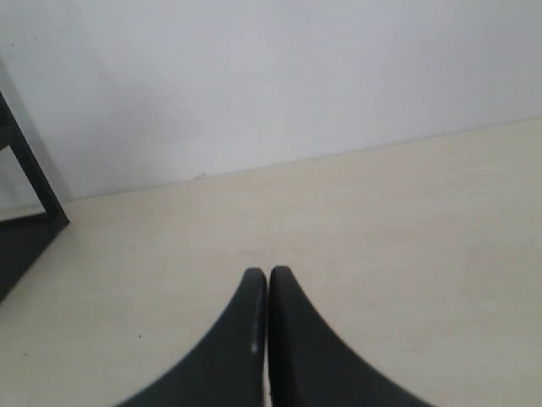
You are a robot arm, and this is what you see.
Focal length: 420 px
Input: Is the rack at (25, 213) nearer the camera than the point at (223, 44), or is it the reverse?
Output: The point at (223, 44)
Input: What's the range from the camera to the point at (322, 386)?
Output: 6.3 centimetres
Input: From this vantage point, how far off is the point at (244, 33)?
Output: 59.9 centimetres
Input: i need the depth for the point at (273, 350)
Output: 9.5 centimetres
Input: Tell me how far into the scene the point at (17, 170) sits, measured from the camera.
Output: 73.9 centimetres
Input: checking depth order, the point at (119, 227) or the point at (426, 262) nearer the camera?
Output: The point at (426, 262)
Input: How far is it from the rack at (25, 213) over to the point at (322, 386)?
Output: 80.7 centimetres
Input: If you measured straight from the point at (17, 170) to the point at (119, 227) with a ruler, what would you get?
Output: 26.1 centimetres
